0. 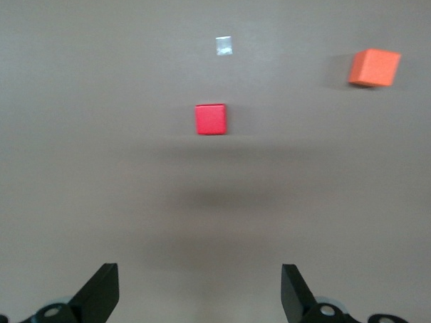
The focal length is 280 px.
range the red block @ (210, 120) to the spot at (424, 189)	42.3 centimetres
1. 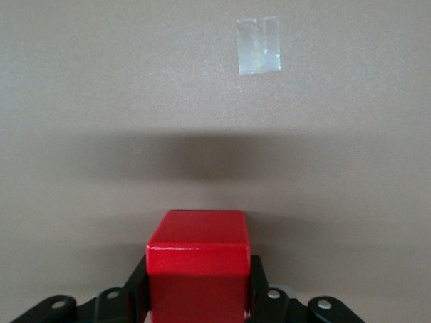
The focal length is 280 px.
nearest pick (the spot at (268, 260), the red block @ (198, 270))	The red block @ (198, 270)
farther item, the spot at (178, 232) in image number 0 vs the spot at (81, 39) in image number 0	The spot at (178, 232) in image number 0
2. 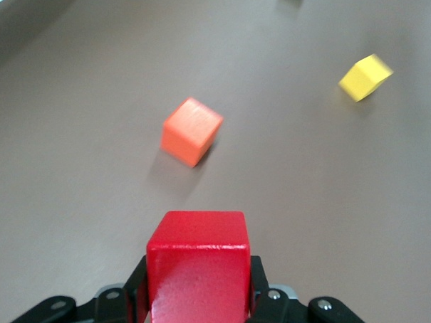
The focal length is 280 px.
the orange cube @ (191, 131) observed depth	30.4 centimetres
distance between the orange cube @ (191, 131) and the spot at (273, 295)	21.7 centimetres
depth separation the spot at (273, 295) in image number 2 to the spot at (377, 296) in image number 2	20.0 centimetres
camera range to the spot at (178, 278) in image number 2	13.3 centimetres
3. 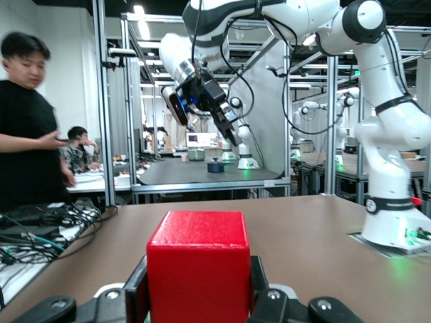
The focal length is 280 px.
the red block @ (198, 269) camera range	13.1 centimetres
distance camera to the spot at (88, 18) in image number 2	40.6 centimetres
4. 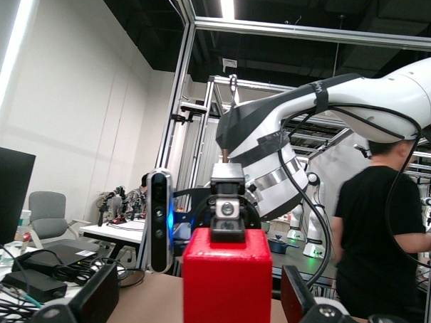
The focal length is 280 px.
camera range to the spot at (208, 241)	16.4 centimetres
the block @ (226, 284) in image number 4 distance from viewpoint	14.8 centimetres
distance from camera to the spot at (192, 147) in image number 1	16.6 centimetres
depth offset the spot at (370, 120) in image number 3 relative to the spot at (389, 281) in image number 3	18.6 centimetres
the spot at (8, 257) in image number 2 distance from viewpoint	24.3 centimetres
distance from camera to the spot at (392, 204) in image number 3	76.4 centimetres
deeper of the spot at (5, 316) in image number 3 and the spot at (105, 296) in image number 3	The spot at (5, 316) in image number 3
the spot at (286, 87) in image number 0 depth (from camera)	48.5 centimetres
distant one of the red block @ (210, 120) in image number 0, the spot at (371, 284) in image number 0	The spot at (371, 284) in image number 0
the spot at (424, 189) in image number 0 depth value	51.1 centimetres
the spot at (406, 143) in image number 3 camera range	70.9 centimetres
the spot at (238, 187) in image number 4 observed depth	20.0 centimetres
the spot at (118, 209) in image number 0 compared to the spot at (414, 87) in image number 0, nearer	The spot at (414, 87) in image number 0
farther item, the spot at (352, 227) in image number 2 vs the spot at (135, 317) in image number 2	The spot at (352, 227) in image number 2
